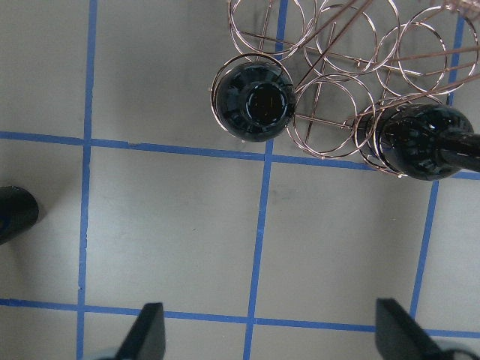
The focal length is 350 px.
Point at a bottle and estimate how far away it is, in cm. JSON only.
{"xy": [256, 95], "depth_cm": 20.7}
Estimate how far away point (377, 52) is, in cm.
44.8
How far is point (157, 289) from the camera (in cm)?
49.2
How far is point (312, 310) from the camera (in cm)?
50.2
